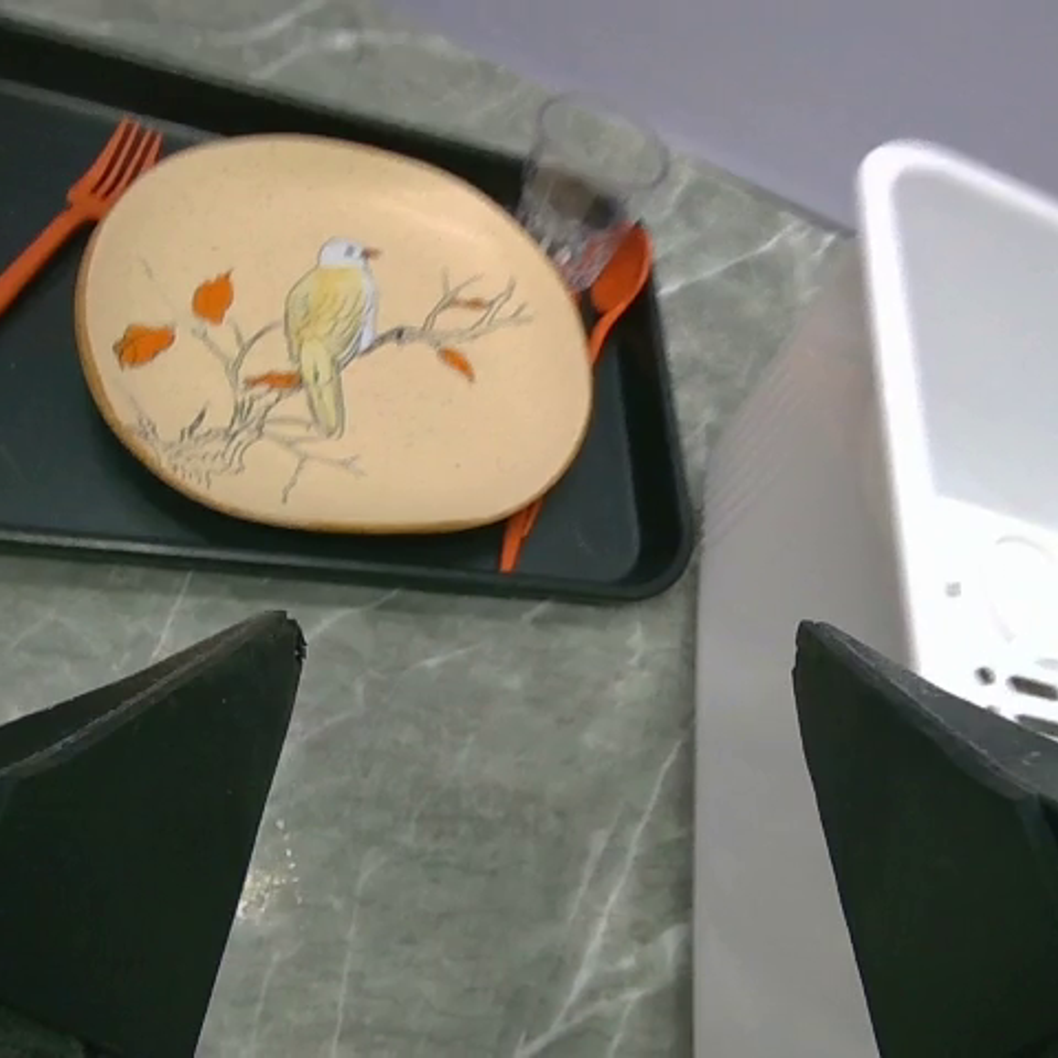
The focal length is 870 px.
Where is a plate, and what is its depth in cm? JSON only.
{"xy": [329, 342], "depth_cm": 35.7}
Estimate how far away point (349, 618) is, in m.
0.317
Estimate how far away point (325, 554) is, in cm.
32.1
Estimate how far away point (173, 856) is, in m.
0.104
